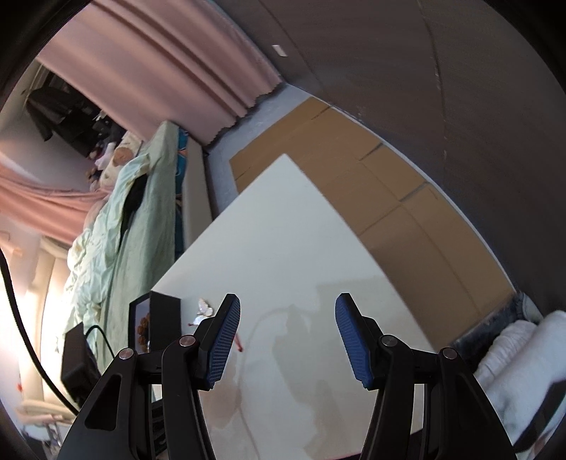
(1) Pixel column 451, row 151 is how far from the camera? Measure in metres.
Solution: The depth is 0.373 m.
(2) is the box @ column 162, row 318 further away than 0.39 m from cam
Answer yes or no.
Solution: no
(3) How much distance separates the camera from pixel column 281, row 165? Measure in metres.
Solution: Its depth is about 0.291 m.
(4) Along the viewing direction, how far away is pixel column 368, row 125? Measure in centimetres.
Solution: The depth is 75.3 cm.
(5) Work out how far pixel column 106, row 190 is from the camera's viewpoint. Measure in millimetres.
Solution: Depth: 1355 mm.
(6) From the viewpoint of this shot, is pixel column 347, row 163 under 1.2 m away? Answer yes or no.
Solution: yes
